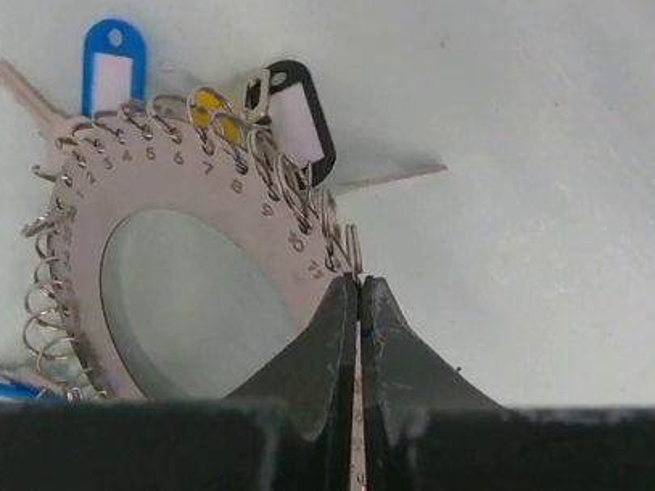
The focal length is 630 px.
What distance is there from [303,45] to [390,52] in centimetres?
2.9

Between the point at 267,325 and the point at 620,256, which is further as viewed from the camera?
the point at 267,325

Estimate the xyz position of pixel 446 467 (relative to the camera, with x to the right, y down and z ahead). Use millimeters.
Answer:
(6, 12, 33)

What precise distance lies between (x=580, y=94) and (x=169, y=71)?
13.5 cm

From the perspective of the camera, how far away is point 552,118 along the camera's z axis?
197 millimetres

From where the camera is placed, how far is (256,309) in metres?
0.227

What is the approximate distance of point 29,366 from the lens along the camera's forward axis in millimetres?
248

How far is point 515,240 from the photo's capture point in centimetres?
20.8

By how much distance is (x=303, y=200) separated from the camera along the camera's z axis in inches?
6.06

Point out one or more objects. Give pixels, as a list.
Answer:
- keyring (193, 210)

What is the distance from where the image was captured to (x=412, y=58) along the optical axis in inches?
7.86

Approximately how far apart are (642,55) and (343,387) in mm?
159

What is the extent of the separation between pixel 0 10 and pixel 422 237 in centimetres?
16.4

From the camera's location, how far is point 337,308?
12.6 cm

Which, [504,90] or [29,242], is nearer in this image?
[504,90]

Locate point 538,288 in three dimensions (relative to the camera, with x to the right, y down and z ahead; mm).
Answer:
(72, 15, 210)

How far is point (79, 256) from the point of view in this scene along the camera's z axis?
223 mm

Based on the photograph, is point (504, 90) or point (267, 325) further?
point (267, 325)
